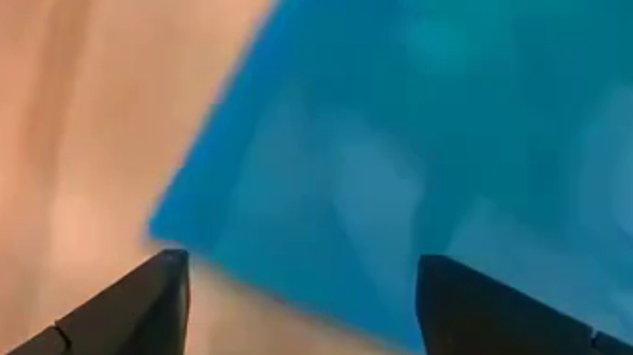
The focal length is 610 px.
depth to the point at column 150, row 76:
13 cm
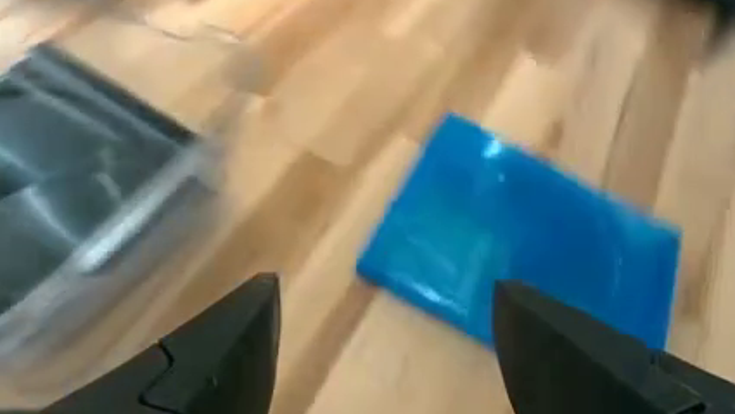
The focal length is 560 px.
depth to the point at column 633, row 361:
7 cm
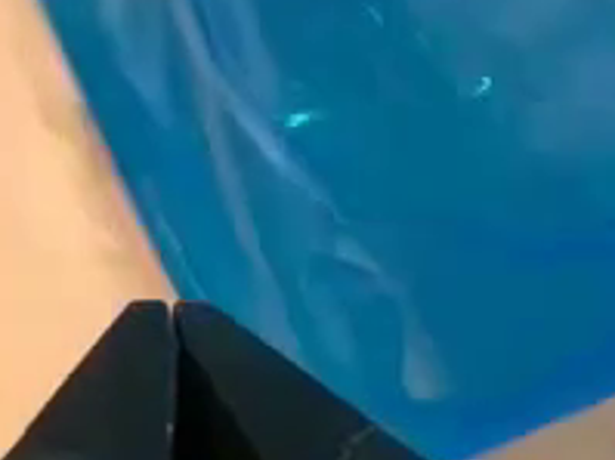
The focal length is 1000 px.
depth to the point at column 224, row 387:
8 cm
